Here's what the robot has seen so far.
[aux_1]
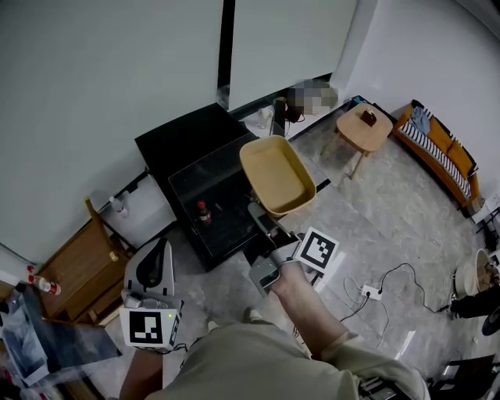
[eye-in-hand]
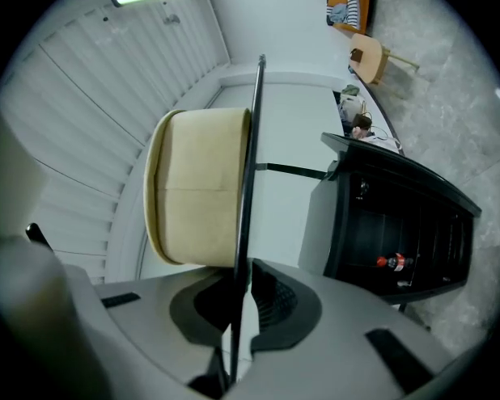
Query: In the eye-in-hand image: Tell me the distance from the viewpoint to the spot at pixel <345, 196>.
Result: 10.7 inches.
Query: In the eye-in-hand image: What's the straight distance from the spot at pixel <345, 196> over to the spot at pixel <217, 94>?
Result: 107.5 inches.
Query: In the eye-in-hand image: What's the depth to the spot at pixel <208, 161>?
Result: 2.8 inches.
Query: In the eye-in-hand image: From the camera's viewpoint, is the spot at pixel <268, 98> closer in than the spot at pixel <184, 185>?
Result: No.
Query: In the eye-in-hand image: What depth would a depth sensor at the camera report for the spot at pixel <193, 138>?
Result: 2.8 inches.
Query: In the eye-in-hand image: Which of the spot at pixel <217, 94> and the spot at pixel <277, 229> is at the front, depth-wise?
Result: The spot at pixel <277, 229>.
